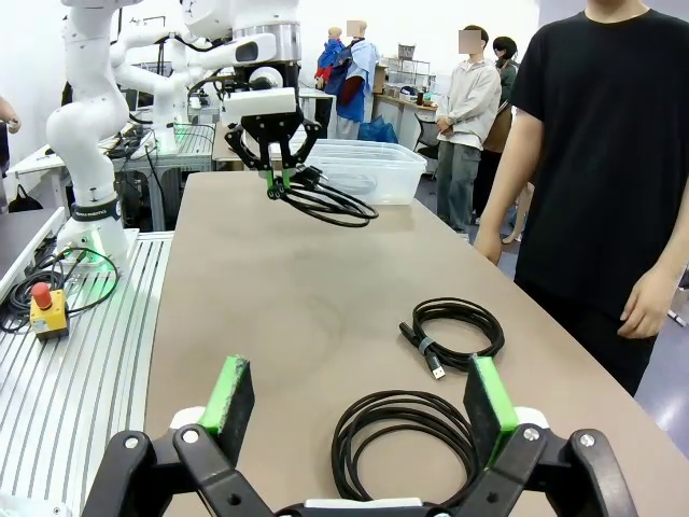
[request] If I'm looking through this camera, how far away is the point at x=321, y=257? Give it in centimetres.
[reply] Approximately 68.3 centimetres.
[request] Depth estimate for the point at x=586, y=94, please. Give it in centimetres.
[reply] Approximately 54.5 centimetres.
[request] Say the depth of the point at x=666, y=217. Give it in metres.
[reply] Approximately 0.486 metres.
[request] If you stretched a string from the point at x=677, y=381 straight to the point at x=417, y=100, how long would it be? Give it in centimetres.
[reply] Approximately 343.7 centimetres.
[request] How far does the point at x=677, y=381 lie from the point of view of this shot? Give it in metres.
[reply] Approximately 1.679 metres.
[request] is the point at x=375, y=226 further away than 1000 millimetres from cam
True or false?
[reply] False.
